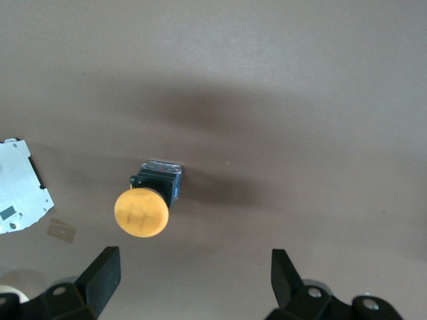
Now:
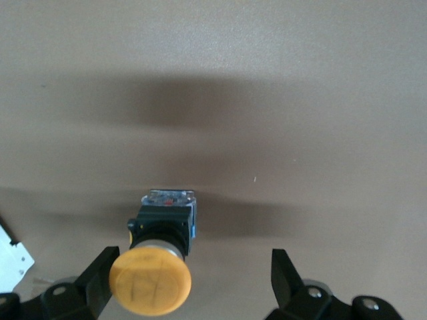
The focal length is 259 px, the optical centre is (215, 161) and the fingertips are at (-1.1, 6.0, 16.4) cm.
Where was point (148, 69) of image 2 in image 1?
[160, 72]
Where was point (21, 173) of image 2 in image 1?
[55, 135]
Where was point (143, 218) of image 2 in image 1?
[141, 176]
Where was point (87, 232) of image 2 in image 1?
[98, 186]
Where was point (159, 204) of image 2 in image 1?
[154, 169]
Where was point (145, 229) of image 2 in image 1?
[142, 183]
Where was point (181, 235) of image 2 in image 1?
[166, 191]
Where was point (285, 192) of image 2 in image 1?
[253, 173]
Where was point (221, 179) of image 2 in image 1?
[203, 159]
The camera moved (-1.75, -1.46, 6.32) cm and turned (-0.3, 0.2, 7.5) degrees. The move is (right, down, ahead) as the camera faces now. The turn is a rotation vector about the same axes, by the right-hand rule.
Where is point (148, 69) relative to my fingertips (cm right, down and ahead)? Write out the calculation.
Match in image 1: (160, 72)
Lens distortion: small, but the shift is too small to rely on once the turn is undone
Depth ≈ 16.3 cm
Right of the camera = (x - centre x) × depth / focal length = (148 - 215) × 16.3 / 259 = -4.2 cm
Down from the camera = (y - centre y) × depth / focal length = (69 - 161) × 16.3 / 259 = -5.8 cm
From the fingertips = (right, down, depth) - fingertips = (-4.2, -5.8, 16.3) - (-1.1, 6.0, 16.4) = (-3.1, -11.8, -0.1) cm
If I closed now, would that point be between the fingertips? no
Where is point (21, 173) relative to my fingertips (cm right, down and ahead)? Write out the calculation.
Match in image 1: (55, 135)
Lens distortion: small
With the camera's turn undone = (55, 135) rotated by (0.3, -0.2, -7.5) degrees = (52, 155)
Shift in x = 52 - 21 = 31 px
Pixels from centre = 52 - 215 = -163 px
Depth = (focal length × move right - pixels from centre × move ahead) / shift = (259 × (-1.75) - (-163) × 6.32) / 31 = (-453.25 - (-1030.16)) / 31 = 576.91 / 31 = 18.6 cm
Right of the camera ≈ -14.1 cm
Down from the camera ≈ 0.9 cm
From the fingertips = (right, down, depth) - fingertips = (-14.1, 0.9, 18.6) - (-1.1, 6.0, 16.4) = (-13.0, -5.1, 2.2) cm
If I closed now, would that point be between the fingertips? no
